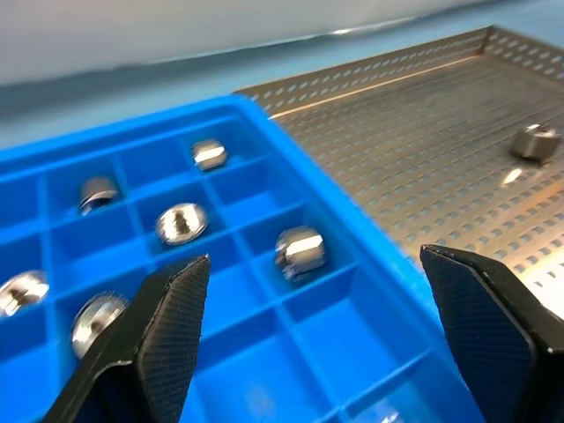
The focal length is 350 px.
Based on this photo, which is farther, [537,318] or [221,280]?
[221,280]

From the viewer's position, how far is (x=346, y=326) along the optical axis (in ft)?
0.717

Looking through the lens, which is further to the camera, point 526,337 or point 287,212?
point 287,212

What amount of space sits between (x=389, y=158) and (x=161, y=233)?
25.9 centimetres

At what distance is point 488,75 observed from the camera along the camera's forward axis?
52.7cm

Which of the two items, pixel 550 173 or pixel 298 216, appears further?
pixel 550 173

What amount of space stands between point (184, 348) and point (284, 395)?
13.3 centimetres

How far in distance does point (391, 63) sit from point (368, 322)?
1.395 feet

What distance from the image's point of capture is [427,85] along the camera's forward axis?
499 millimetres

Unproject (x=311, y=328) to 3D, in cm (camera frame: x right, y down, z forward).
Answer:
(1.9, 7.2, 21.8)

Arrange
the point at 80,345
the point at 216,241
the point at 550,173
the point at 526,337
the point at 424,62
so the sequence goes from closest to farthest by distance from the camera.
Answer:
the point at 526,337
the point at 80,345
the point at 216,241
the point at 550,173
the point at 424,62

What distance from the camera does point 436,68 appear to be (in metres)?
0.534

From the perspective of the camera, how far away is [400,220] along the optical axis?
0.314 m

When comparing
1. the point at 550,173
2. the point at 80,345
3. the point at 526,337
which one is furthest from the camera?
the point at 550,173

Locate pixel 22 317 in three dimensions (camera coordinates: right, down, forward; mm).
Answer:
(-140, 56, 186)

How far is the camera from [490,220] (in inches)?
12.50

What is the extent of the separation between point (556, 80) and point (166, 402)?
636 mm

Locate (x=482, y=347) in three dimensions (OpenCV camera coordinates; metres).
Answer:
(0.044, 0.029, 0.075)

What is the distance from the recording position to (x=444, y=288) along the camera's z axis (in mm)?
92

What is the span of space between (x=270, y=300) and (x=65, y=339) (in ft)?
0.369

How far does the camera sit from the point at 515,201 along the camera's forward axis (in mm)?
339

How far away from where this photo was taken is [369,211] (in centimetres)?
32.0

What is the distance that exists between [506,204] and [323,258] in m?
0.219
